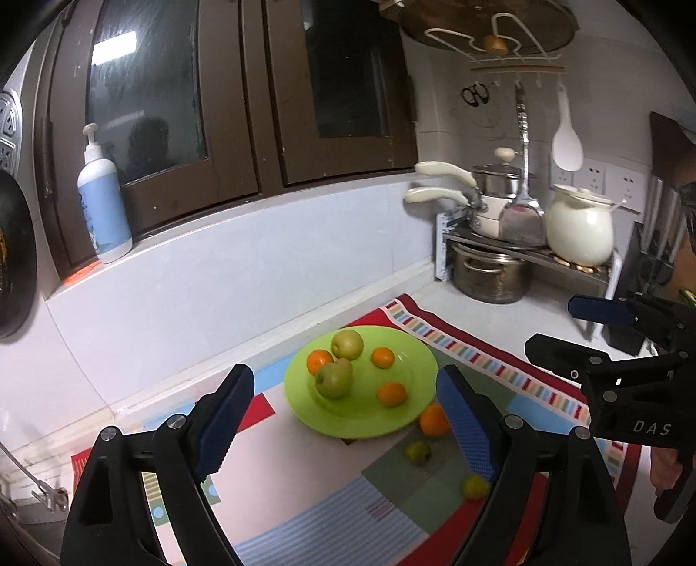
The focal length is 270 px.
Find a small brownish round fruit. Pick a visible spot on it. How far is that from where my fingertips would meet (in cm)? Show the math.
Where the fingertips would meet: pixel (344, 365), depth ≈ 13.1 cm
Small brownish round fruit: pixel (392, 394), depth ≈ 31.6 cm
Ahead = object depth − fingertip depth = 31.6 − 13.1 = 18.5 cm
Right of the fingertips ≈ 6.0 cm
Down from the fingertips ≈ 8.9 cm
Distance = √(ahead² + right² + down²) = √(18.5² + 6.0² + 8.9²) = 21.4 cm
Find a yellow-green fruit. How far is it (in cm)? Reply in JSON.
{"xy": [474, 488], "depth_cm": 19.1}
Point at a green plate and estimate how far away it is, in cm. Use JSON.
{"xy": [356, 415], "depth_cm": 32.0}
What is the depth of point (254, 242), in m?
0.354
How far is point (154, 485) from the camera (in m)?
0.217
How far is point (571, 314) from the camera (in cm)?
15.4
